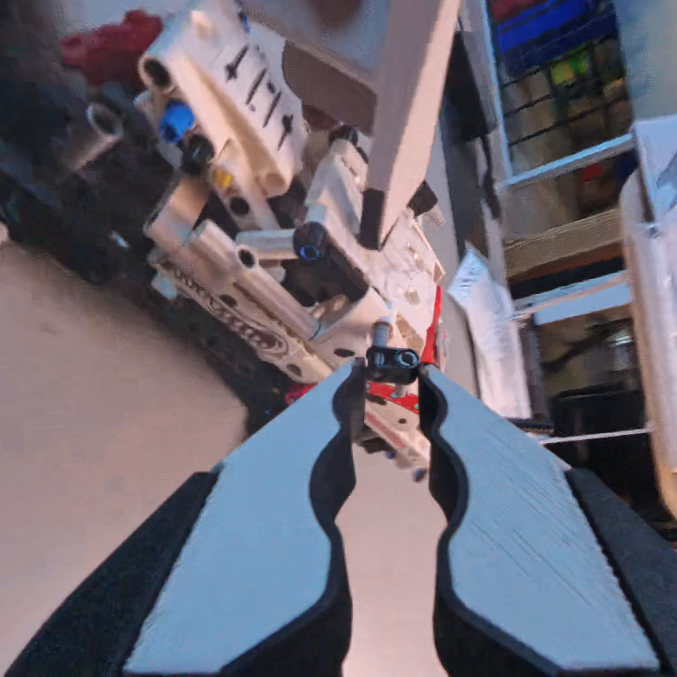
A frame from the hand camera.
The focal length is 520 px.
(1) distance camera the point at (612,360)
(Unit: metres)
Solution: Maybe 4.330 metres.
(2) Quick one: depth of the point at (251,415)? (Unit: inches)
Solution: It's about 8.7 inches away.
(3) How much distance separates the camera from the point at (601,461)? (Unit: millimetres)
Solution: About 2143 millimetres from the camera.
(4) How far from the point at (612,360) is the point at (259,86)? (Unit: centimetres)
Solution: About 484.9 centimetres.
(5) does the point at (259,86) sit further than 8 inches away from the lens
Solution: No.
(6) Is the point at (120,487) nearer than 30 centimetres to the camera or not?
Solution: Yes.
